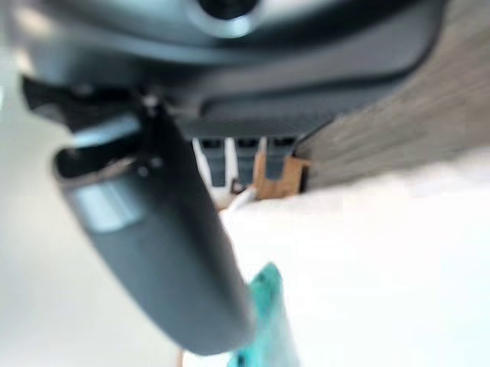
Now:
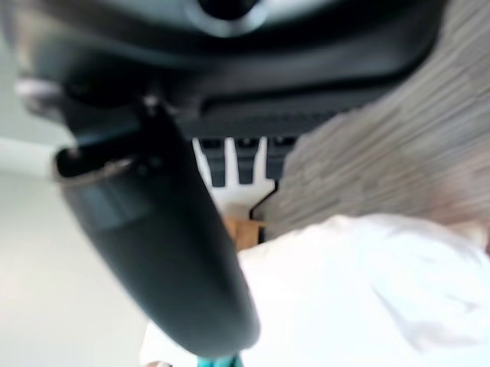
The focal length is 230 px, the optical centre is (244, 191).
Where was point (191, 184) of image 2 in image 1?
on the gripper
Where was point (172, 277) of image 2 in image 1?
on the gripper
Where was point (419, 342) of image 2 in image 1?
out of view
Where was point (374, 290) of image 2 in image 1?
out of view
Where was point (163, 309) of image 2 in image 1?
on the gripper
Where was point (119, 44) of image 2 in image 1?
on the gripper
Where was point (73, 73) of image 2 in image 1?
on the gripper
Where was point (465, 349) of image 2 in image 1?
out of view
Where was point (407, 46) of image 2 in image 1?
on the gripper
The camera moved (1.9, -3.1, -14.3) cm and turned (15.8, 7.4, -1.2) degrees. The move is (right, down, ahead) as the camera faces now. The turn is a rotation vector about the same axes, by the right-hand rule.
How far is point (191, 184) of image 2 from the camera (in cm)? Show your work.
In image 1: it moves with the camera, so can't triangulate
Depth ≈ 5.9 cm
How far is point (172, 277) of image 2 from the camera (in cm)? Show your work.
In image 1: it moves with the camera, so can't triangulate
Depth ≈ 6.1 cm
